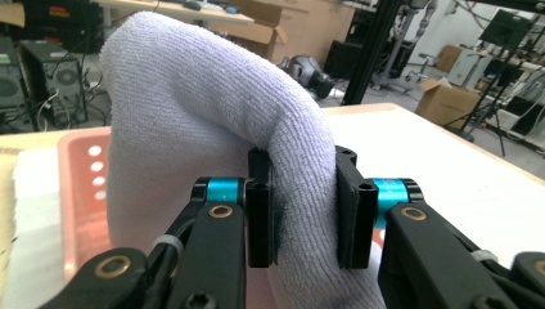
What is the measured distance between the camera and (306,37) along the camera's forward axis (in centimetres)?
304.4

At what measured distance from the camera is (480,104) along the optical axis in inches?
105.15

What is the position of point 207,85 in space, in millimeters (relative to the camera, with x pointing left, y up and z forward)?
(21, 23, 93)

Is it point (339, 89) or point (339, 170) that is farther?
point (339, 89)

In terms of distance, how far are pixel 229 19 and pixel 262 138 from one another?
158.3cm

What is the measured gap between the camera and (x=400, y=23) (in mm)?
3424

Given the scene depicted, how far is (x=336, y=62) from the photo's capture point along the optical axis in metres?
3.135

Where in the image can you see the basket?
(80, 193)

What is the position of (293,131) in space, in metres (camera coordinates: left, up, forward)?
(-0.007, 0.007, 0.085)

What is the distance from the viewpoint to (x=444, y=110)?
2705 millimetres

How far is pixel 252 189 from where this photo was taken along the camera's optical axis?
75 mm

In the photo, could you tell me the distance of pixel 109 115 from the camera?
5.071 ft

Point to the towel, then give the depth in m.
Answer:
(212,116), 0.097 m

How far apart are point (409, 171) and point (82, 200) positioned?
0.466m

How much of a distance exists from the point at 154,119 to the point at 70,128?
158.3cm

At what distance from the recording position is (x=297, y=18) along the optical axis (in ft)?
9.345

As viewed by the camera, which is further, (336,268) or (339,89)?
(339,89)

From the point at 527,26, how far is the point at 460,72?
86.3 cm
